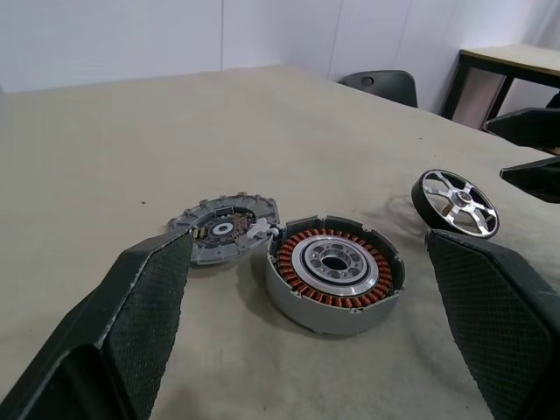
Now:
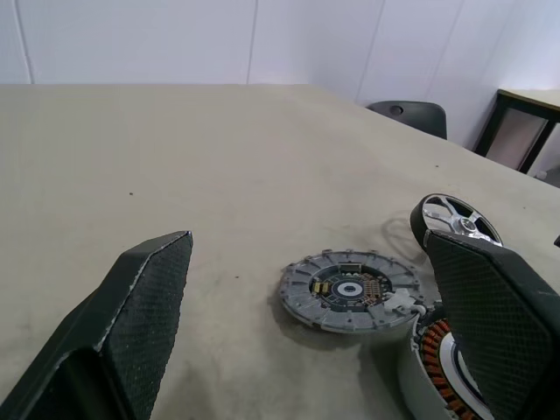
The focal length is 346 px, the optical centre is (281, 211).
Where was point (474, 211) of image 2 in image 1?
[467, 182]
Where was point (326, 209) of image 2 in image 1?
[331, 195]
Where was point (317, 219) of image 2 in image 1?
[325, 206]
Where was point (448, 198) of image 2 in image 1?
[443, 172]
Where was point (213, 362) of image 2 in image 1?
[273, 357]
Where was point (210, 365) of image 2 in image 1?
[272, 360]
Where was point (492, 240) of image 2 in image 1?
[485, 207]
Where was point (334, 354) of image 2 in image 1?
[374, 332]
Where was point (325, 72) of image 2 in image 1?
[296, 50]
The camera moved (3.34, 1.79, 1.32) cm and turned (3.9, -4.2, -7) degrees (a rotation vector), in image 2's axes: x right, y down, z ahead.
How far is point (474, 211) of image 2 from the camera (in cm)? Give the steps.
Match in image 1: (467, 182)
Lens distortion: small
With the camera's turn undone = (467, 182) rotated by (-3.9, 4.2, 7) degrees = (502, 230)
Parallax in x = 502 − 474 = 28 px
Pixels from centre = 502 − 281 = 221 px
Depth = (focal length × move right − pixels from centre × move ahead) ÷ parallax = (346 × 3.34 − 221 × 1.32) ÷ 28 = (1155.64 − 291.72) ÷ 28 = 863.92 ÷ 28 = 30.9 cm
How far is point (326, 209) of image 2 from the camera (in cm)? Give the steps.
Match in image 1: (331, 195)
Lens distortion: small
With the camera's turn undone = (331, 195) rotated by (-3.9, 4.2, 7) degrees = (357, 226)
Parallax in x = 357 − 326 = 31 px
Pixels from centre = 357 − 281 = 76 px
Depth = (focal length × move right − pixels from centre × move ahead) ÷ parallax = (346 × 3.34 − 76 × 1.32) ÷ 31 = (1155.64 − 100.32) ÷ 31 = 1055.32 ÷ 31 = 34.0 cm
